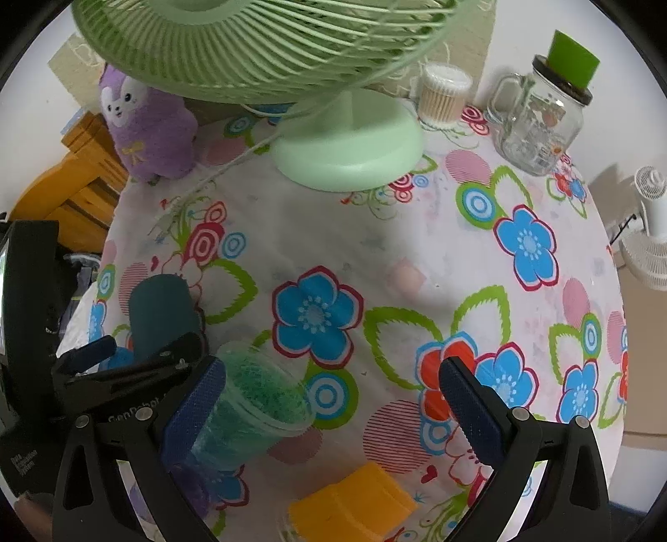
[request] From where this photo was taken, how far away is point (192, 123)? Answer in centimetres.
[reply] That's 23.0 cm.
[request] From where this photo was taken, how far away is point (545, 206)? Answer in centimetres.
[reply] That's 20.9 cm.
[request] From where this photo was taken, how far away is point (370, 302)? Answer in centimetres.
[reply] That's 20.4 cm.
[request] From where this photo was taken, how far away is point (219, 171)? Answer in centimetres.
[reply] That's 26.4 cm.
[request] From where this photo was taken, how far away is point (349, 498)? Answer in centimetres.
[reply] That's 12.1 cm.
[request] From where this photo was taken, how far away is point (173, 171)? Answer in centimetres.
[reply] That's 26.2 cm.
